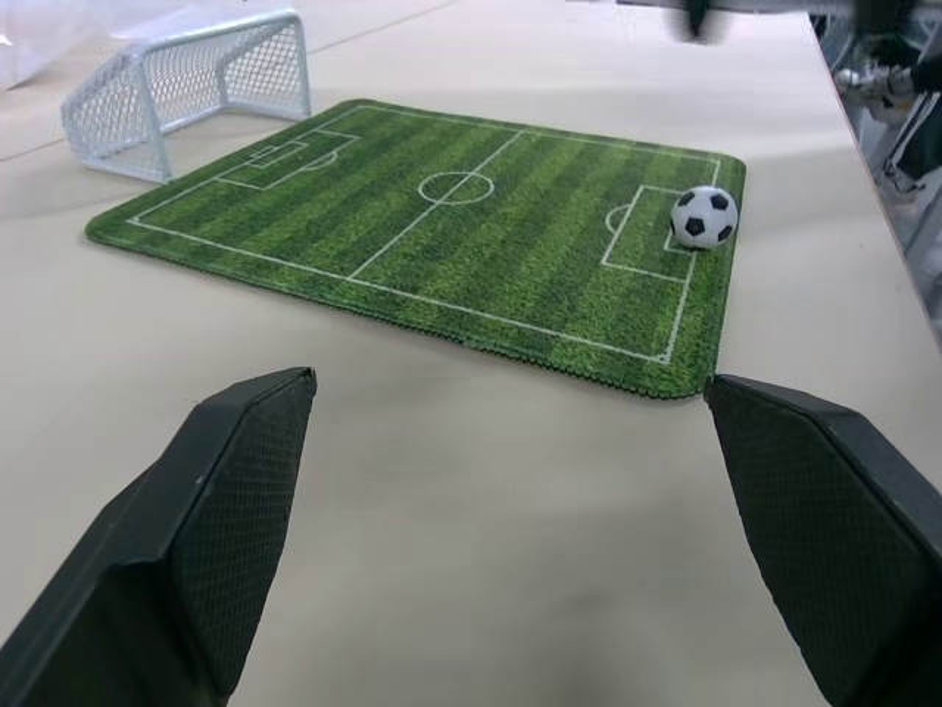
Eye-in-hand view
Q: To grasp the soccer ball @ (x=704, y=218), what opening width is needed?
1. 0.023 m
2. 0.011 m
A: 1. 0.023 m
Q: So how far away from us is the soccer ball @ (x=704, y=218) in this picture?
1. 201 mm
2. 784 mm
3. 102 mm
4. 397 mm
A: 1. 201 mm
